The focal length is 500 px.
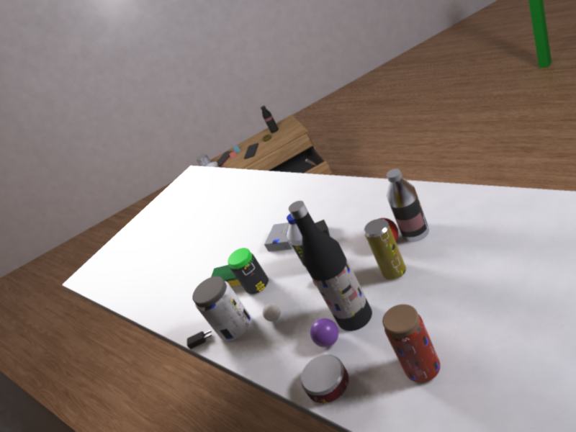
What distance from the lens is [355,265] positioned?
1143 mm

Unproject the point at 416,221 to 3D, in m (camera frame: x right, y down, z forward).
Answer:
(0.280, 0.012, 1.087)

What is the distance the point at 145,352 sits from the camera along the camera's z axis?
2.681m

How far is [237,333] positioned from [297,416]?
103.4 centimetres

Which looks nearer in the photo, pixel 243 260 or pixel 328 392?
pixel 328 392

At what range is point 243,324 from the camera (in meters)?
1.112

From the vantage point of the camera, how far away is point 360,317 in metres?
0.982

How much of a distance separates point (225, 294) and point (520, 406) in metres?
0.591

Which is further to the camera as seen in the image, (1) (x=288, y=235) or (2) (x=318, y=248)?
(1) (x=288, y=235)

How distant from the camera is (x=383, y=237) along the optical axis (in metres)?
0.989

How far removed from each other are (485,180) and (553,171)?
312 millimetres

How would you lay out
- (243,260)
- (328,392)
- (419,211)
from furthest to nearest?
(243,260)
(419,211)
(328,392)

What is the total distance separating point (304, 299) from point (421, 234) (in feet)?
0.979

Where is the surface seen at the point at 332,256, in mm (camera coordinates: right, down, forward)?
(80, 73, 898)

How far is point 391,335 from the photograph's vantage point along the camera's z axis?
2.588 feet

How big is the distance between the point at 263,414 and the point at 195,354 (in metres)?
1.036

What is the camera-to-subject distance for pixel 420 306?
97.5cm

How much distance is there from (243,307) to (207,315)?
0.091 m

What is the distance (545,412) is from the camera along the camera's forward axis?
2.400ft

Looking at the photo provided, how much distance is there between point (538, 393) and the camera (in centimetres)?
75.6

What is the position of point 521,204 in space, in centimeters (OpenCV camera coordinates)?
(50.1, -2.5, 107.1)

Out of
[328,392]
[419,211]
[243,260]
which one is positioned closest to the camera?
[328,392]

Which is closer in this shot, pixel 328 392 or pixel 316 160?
pixel 328 392
